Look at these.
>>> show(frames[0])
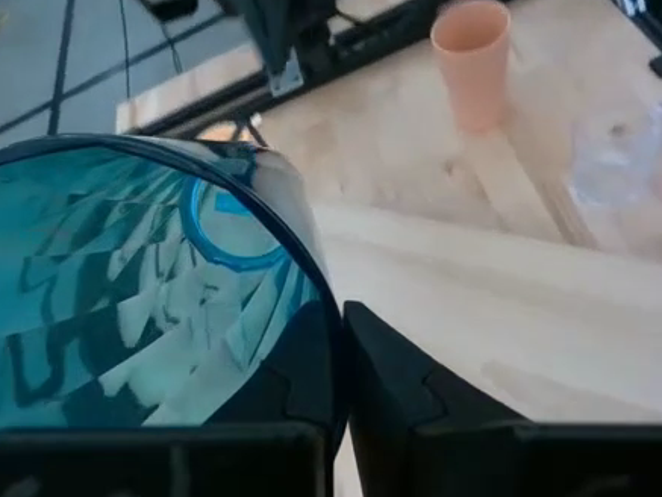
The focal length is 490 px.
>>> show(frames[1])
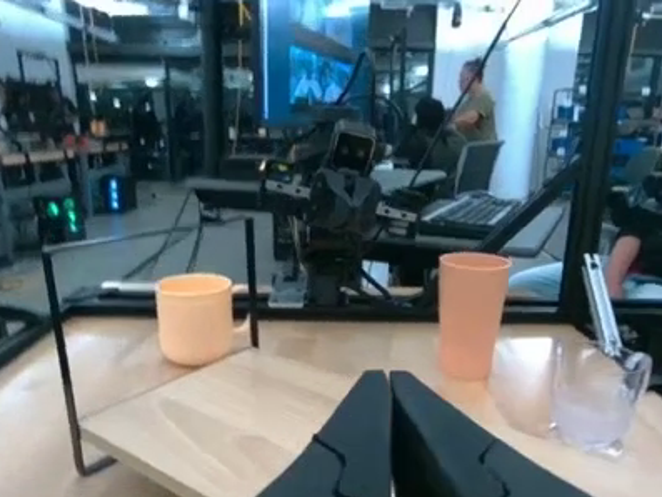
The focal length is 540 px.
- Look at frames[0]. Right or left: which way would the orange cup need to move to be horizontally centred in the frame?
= left
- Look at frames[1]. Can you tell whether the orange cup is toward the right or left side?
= right
